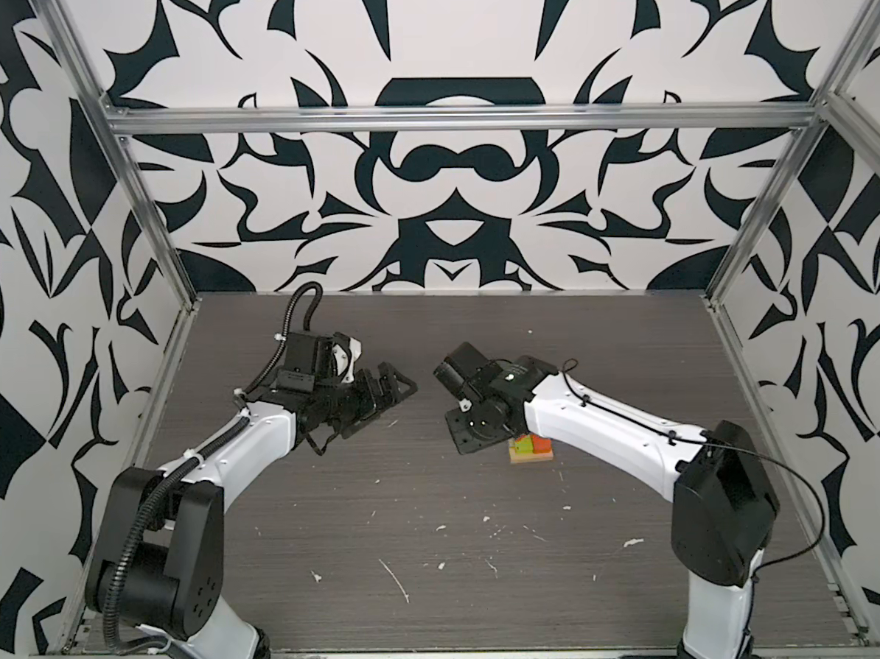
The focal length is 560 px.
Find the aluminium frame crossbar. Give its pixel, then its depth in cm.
(271, 114), 96.6 cm
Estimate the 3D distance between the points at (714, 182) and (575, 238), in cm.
27.7
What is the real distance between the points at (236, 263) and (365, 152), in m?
0.40
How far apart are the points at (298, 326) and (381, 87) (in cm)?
53.5
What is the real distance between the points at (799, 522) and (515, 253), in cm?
70.7
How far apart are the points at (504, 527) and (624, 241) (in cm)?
66.0
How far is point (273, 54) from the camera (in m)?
0.89
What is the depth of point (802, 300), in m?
1.01
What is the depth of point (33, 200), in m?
0.80
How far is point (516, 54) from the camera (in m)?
0.89
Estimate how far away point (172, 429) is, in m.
1.05
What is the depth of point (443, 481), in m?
0.95
